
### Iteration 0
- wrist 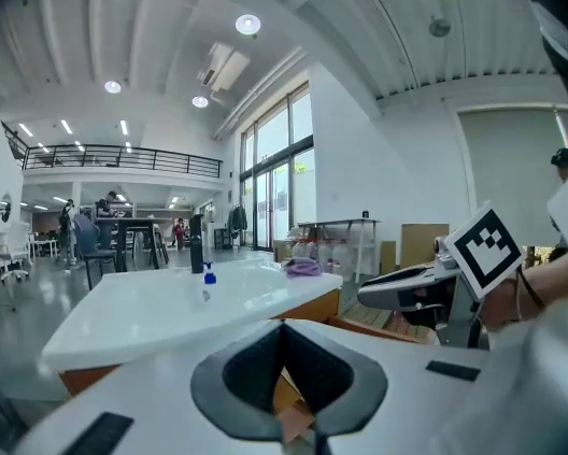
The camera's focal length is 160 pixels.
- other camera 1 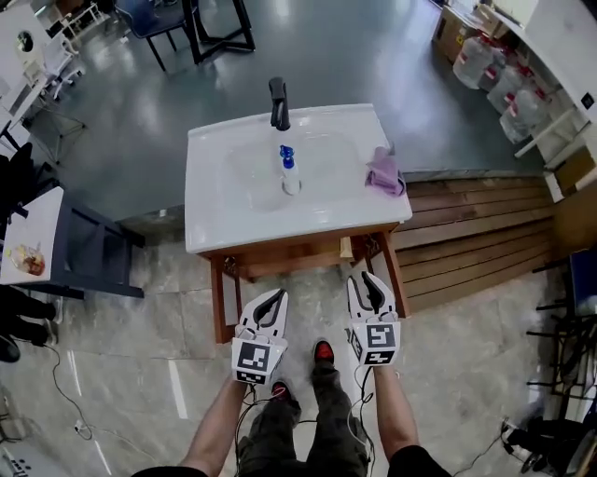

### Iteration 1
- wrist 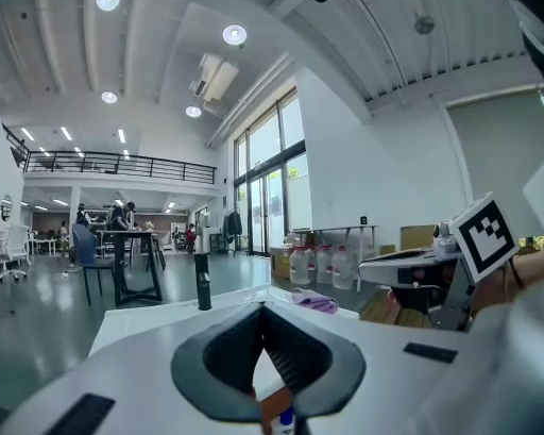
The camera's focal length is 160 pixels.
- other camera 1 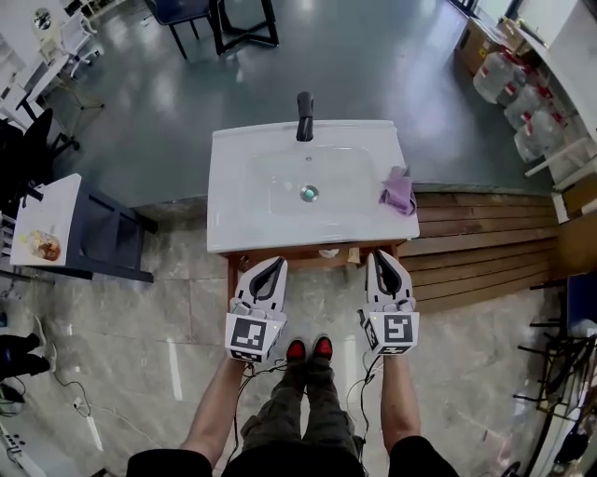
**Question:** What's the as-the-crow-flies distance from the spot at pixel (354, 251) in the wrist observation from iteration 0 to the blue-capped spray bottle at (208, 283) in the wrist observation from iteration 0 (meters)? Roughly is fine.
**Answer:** About 2.0 m.

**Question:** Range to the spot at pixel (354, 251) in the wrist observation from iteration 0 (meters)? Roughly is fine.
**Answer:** About 2.0 m.

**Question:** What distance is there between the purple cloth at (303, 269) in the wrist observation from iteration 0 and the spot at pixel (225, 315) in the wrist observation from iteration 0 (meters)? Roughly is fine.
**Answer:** About 0.3 m.

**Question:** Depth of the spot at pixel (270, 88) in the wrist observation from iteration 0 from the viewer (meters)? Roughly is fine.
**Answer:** About 3.9 m.

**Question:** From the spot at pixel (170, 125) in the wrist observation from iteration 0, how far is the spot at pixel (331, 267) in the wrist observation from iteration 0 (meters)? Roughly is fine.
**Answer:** About 7.1 m.

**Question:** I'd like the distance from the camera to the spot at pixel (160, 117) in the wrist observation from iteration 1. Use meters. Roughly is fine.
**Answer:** About 4.9 m.

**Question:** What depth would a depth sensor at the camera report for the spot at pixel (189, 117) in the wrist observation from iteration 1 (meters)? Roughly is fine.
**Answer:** About 5.4 m.

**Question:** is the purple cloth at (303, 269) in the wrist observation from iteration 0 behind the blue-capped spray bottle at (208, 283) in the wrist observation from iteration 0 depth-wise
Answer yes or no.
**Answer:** Yes.

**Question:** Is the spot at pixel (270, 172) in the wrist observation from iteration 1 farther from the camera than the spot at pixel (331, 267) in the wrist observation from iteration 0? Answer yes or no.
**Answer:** Yes.

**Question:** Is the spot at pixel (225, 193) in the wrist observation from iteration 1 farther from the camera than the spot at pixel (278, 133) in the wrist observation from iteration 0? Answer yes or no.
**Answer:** Yes.

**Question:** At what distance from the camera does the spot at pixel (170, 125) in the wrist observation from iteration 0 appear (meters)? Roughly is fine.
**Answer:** About 4.8 m.

